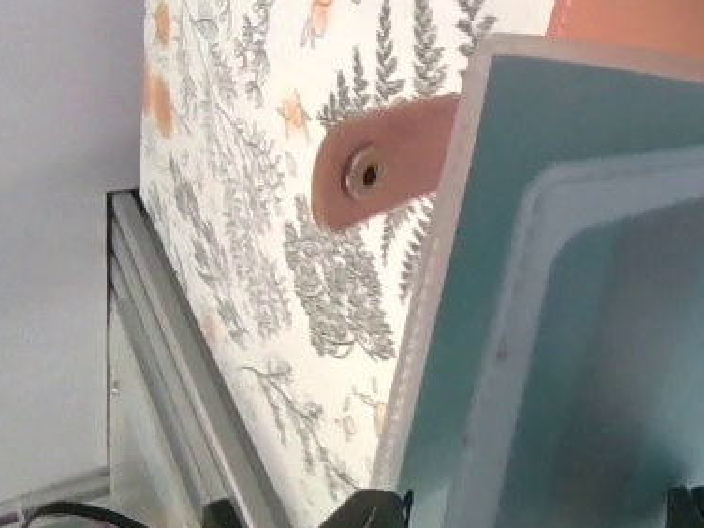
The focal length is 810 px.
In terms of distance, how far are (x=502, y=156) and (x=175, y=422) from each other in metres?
0.40

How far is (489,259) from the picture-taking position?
0.08 m

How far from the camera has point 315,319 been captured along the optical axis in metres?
0.27

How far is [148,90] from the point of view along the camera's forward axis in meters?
0.41

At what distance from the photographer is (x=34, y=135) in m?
0.47

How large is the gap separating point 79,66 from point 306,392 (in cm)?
25.6

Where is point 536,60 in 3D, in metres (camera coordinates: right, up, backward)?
(0.016, 0.018, -0.069)

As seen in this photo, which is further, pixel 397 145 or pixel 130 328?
pixel 130 328

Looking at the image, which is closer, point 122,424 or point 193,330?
point 193,330

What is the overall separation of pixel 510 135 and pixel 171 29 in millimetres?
317

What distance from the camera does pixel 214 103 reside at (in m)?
0.33

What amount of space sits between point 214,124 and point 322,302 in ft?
0.35

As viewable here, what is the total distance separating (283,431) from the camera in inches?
12.39

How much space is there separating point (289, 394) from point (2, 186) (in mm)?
263

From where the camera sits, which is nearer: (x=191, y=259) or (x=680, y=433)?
(x=680, y=433)

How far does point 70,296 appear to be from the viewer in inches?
22.04

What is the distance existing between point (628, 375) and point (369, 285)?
14.6 cm

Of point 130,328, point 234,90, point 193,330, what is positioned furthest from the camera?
point 130,328

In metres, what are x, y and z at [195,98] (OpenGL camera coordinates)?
(-0.061, 0.068, -0.347)

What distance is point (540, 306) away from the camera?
7.9 centimetres

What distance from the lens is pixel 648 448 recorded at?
0.09 meters

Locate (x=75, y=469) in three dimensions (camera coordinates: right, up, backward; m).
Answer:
(-0.204, -0.156, -0.677)

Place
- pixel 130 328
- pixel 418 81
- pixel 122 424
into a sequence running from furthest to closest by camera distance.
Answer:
1. pixel 122 424
2. pixel 130 328
3. pixel 418 81
